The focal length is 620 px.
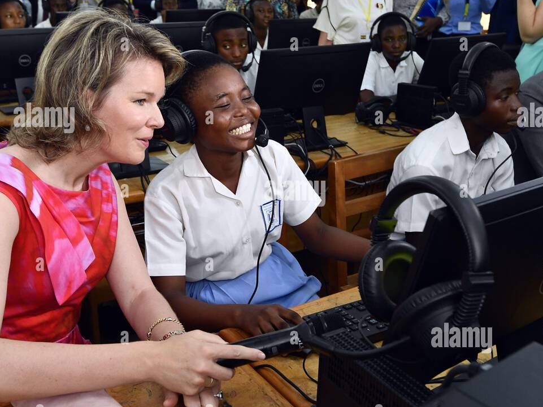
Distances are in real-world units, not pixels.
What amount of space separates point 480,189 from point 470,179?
0.22 ft

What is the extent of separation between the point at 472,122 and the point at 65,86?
121 cm

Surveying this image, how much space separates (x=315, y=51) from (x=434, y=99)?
696 millimetres

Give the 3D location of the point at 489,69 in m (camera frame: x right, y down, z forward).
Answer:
(0.64, -0.39, 1.81)

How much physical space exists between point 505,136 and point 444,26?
8.69 feet

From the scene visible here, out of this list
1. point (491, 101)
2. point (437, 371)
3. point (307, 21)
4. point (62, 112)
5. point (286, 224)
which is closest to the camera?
point (437, 371)

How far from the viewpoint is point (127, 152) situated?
1.19 meters

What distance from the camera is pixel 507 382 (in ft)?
1.91

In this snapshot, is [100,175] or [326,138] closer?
[100,175]

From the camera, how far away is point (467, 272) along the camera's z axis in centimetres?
63

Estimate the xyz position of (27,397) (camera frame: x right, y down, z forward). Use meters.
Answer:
(-0.35, 0.28, 0.91)

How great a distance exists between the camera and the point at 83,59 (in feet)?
3.71

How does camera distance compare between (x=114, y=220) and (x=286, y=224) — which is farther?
(x=286, y=224)

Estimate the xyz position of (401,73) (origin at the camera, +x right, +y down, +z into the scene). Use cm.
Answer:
(71, -71, 338)

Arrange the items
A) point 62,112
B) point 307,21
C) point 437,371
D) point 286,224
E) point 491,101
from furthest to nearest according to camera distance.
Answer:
point 307,21
point 286,224
point 491,101
point 62,112
point 437,371

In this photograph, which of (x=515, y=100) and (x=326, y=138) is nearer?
(x=515, y=100)

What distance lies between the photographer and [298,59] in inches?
89.2

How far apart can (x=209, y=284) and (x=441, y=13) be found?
11.2 feet

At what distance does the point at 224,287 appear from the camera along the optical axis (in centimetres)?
157

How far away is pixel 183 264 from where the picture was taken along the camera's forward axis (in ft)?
4.88

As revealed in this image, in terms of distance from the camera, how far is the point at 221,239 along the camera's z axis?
158 centimetres

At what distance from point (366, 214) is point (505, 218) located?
82.9 inches

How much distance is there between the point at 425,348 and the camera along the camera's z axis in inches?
26.9
